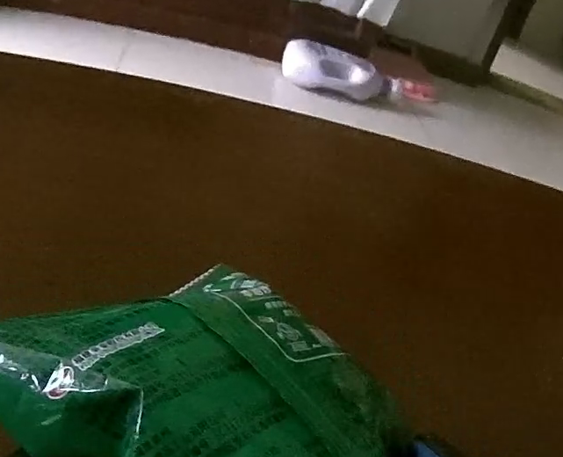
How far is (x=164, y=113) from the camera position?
43.0 cm

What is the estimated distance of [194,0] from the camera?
1.869m

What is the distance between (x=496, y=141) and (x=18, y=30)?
1553mm

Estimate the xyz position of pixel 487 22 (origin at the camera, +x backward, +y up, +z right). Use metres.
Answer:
(-2.425, 0.815, 0.812)

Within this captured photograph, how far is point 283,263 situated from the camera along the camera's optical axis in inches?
13.32

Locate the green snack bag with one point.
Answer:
(229, 440)

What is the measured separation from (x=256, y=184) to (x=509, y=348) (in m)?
0.175

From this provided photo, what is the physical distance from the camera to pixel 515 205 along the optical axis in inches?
19.11

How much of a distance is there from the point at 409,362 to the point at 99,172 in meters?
0.194

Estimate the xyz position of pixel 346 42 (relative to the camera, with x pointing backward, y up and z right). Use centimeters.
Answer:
(-197.3, 57.2, 20.3)

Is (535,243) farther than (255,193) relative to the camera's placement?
Yes

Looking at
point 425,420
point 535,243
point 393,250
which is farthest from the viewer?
point 535,243

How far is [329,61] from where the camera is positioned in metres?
1.858

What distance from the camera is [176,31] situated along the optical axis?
1929mm

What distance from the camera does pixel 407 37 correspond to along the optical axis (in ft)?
8.049

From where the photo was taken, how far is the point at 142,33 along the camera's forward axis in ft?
6.232

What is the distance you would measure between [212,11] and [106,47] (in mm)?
346
